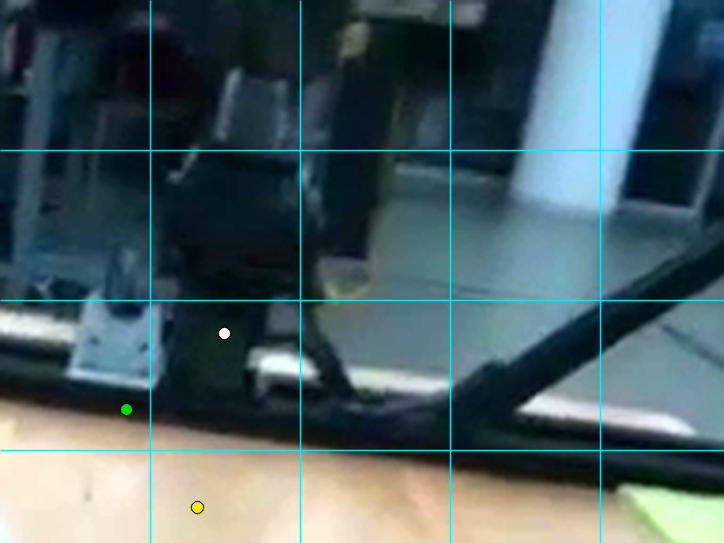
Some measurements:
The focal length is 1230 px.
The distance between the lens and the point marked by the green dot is 0.693 m.
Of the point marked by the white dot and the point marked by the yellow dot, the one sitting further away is the point marked by the white dot.
